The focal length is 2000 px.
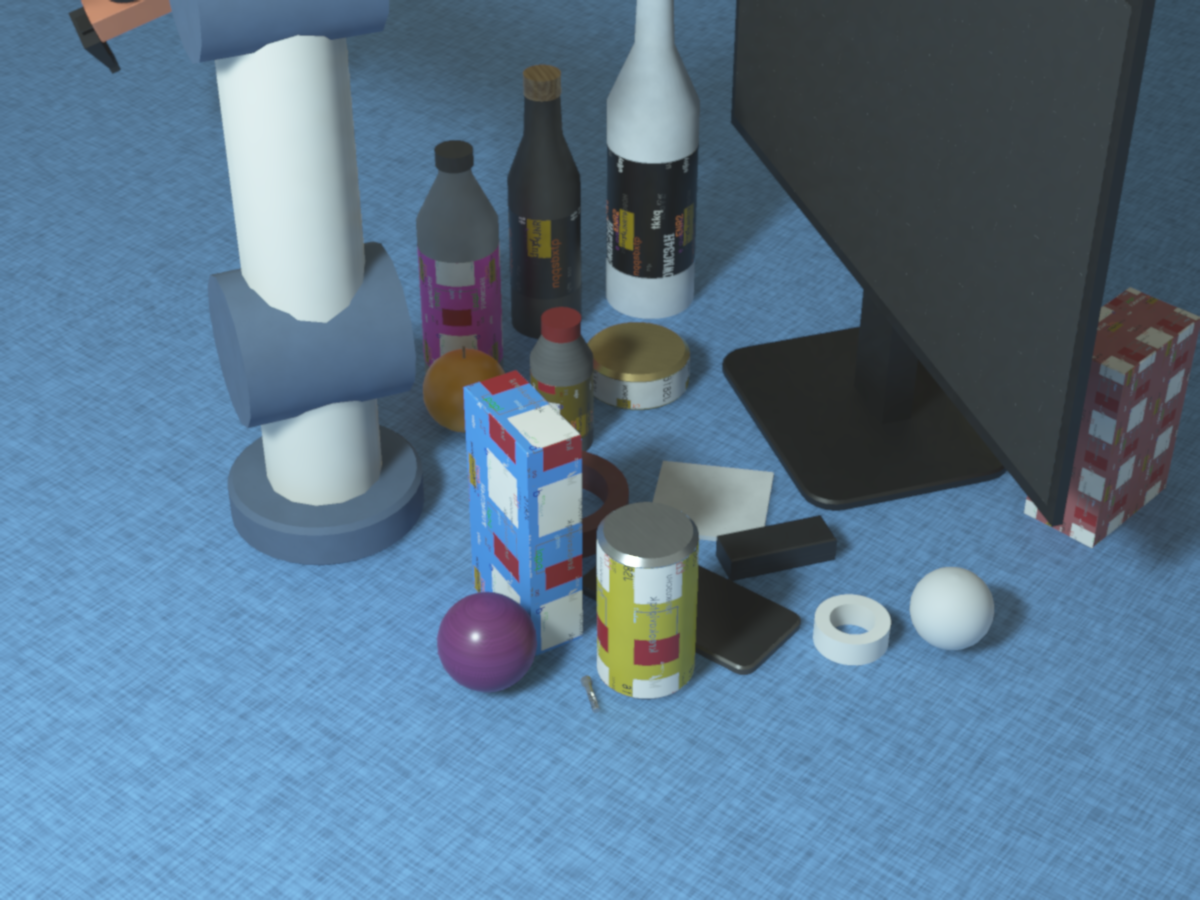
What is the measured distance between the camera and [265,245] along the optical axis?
132.6 centimetres

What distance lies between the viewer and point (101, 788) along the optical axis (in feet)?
4.17

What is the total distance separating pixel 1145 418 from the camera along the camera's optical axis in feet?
4.70

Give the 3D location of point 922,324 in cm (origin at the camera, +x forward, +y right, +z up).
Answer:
(143.9, 23.2, 9.0)

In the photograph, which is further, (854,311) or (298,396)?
(854,311)

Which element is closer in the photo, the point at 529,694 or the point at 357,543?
the point at 529,694

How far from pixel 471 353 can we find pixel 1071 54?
566mm

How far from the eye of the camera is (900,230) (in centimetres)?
144.7

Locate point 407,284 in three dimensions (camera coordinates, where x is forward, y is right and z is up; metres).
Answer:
(1.758, -0.169, 0.145)

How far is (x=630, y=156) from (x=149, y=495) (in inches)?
18.49

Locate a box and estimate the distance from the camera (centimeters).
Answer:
[1128,414], 140.7 centimeters

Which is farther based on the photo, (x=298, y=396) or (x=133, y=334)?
(x=133, y=334)

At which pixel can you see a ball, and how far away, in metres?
(486,642), 1.300 metres

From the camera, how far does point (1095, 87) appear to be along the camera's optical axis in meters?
1.15

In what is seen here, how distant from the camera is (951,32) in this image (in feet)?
4.30

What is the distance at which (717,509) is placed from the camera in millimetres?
1496

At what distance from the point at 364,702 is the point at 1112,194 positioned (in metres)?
0.58

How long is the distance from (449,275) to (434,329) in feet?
0.19

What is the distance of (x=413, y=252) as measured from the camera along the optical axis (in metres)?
1.80
